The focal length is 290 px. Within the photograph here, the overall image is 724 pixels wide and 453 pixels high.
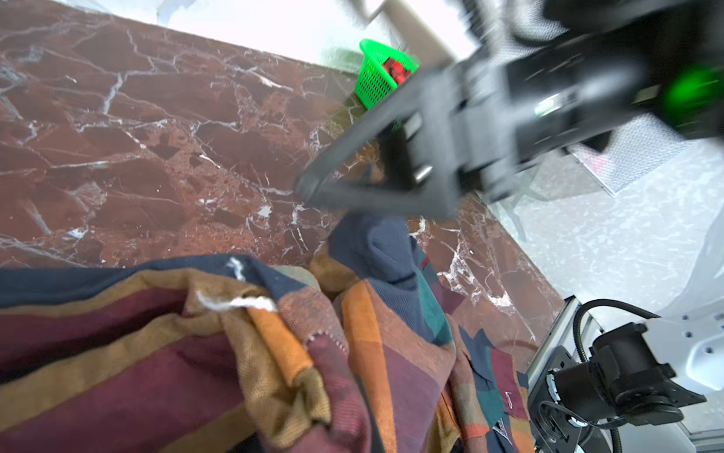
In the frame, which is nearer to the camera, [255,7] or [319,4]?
[255,7]

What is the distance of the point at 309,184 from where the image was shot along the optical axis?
149 millimetres

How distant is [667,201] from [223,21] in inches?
34.82

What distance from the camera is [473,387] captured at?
1.065 ft

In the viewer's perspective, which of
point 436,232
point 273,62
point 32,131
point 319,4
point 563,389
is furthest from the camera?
point 319,4

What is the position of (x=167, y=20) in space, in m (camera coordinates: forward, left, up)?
(0.488, 0.338, 0.334)

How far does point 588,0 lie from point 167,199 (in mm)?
355

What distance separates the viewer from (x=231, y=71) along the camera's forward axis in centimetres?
48.9

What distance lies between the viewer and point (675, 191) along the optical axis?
22.04 inches

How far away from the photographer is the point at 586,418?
1.330 ft

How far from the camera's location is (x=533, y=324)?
532 mm

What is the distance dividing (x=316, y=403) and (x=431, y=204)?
0.098 metres

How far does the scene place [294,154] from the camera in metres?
0.453

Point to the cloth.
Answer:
(202, 371)

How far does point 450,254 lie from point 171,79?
0.506 m

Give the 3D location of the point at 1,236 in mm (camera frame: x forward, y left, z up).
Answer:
(209, 276, -7)

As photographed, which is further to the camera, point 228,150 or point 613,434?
point 613,434

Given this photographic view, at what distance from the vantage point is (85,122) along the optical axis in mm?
297
